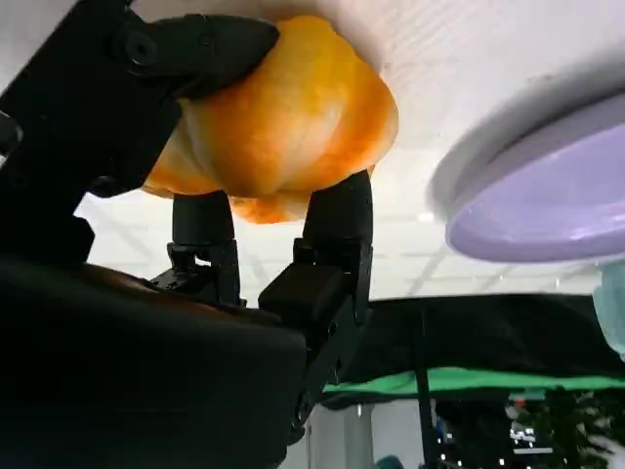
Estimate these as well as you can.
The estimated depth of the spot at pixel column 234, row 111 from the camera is 9.3 centimetres.
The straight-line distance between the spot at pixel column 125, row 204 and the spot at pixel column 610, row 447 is 452.3 centimetres.
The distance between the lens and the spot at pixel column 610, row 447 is 333.3 centimetres.
